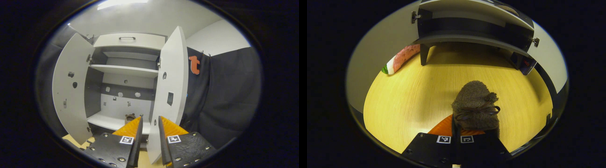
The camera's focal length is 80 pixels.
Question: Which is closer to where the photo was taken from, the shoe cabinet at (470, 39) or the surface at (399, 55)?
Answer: The shoe cabinet at (470, 39)

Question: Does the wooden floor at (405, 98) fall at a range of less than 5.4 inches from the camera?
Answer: No

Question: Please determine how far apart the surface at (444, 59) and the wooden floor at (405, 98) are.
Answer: 9.2 inches

